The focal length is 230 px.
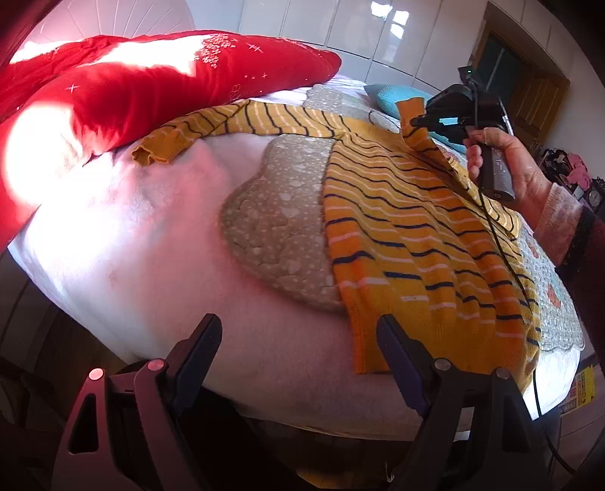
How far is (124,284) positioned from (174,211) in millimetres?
82

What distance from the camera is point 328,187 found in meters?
0.24

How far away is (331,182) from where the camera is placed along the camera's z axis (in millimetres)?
250

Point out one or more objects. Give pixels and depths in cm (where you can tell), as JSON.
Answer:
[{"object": "small yellow striped sweater", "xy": [408, 227], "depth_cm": 23.2}, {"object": "big red quilt", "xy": [125, 87]}, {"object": "white fleece sheet", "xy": [132, 234], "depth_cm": 16.3}]

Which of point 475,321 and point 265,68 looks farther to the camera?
point 265,68

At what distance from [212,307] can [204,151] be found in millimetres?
210

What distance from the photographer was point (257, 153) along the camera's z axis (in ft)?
0.94

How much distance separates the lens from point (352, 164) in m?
0.30

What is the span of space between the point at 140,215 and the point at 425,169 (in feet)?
1.32

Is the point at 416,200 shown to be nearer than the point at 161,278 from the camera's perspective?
No

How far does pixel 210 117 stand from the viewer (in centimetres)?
29.9

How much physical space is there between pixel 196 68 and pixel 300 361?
42.7 cm

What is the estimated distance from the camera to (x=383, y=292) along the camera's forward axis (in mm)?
148

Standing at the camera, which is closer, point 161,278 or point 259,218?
point 161,278

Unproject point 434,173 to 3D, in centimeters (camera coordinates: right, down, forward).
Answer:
(22.3, -13.1, 32.2)

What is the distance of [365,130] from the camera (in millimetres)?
447

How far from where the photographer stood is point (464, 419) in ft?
0.43

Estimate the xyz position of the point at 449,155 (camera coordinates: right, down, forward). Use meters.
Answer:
(0.433, -0.284, 0.528)
